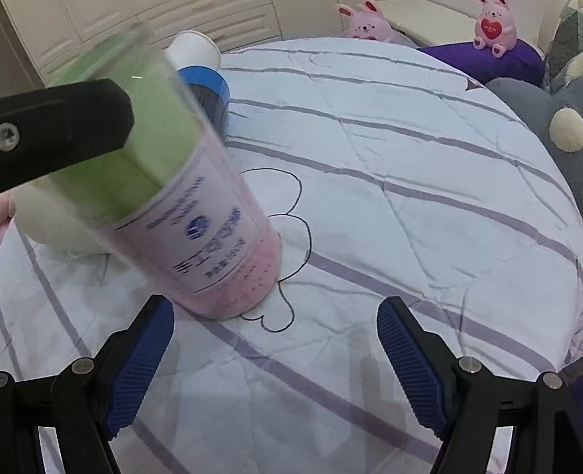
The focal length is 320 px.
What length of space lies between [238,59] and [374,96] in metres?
0.227

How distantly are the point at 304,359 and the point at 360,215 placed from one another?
8.7 centimetres

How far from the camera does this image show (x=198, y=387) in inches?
5.43

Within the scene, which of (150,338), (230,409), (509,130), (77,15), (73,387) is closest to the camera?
(73,387)

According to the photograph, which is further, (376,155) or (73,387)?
(376,155)

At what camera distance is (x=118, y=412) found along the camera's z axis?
0.209 feet

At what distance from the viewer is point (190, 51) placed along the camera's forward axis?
314mm

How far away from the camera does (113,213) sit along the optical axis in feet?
0.297

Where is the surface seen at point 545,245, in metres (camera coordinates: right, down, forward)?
(0.143, 0.007, 0.141)

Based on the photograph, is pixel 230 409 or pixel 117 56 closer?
pixel 117 56

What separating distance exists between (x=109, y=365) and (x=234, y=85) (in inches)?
13.25

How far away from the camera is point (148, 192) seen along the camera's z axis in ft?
0.299

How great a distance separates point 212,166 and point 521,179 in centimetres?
19.0

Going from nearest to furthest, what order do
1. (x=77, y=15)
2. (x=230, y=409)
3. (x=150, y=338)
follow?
(x=150, y=338) → (x=230, y=409) → (x=77, y=15)

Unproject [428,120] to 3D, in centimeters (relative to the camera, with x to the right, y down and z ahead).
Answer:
(10.8, -8.9, 22.5)

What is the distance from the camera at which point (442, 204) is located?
0.174m

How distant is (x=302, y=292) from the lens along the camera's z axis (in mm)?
161

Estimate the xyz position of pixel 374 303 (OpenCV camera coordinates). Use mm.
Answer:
(39, 32, 148)

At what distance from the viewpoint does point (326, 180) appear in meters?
0.207

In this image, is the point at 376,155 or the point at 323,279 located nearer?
the point at 323,279

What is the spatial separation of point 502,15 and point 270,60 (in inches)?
23.99

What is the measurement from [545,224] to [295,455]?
0.587 feet

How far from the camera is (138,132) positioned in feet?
0.262
